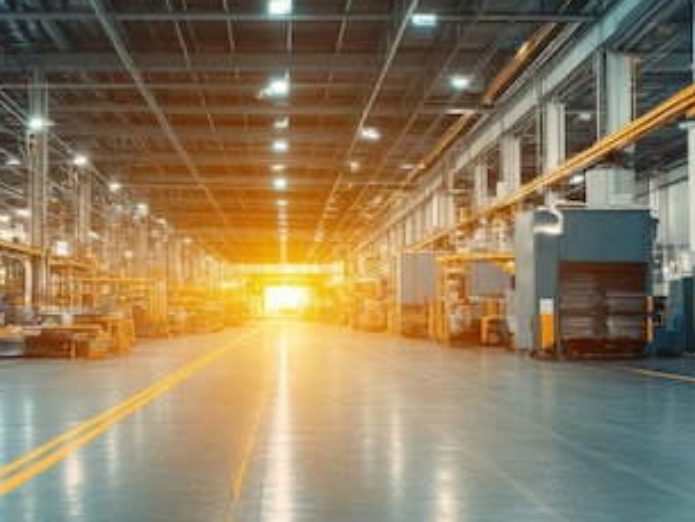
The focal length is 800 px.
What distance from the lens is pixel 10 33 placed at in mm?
24806

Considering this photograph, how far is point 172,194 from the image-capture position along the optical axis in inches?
2018

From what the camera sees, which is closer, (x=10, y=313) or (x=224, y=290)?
(x=10, y=313)

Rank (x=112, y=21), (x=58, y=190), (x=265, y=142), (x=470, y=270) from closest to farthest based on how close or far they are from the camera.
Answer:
1. (x=112, y=21)
2. (x=470, y=270)
3. (x=265, y=142)
4. (x=58, y=190)

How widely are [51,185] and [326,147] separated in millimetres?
14596

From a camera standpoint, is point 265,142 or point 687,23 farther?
point 265,142

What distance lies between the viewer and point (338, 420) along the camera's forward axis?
9.19 meters

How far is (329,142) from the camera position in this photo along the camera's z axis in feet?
118

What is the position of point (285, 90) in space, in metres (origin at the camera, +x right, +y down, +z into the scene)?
(-2.14, -5.77, 27.53)

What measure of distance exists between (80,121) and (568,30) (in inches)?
776

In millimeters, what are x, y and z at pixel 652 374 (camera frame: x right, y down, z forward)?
(5878, 2235, 15970)

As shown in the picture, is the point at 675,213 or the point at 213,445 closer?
the point at 213,445

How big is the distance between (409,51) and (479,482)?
857 inches

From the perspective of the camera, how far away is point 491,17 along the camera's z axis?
21341 millimetres

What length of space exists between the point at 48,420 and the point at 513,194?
21.8 meters

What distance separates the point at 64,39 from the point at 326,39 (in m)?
8.27

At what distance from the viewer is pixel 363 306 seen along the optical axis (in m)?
49.7

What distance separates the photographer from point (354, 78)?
2866 centimetres

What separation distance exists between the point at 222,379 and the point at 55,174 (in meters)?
30.3

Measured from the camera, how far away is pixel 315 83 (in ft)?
93.8

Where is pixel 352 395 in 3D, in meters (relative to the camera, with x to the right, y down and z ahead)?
(0.05, 2.02, 11.92)

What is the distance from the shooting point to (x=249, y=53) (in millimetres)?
25814

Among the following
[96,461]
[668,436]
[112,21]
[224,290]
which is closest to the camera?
[96,461]
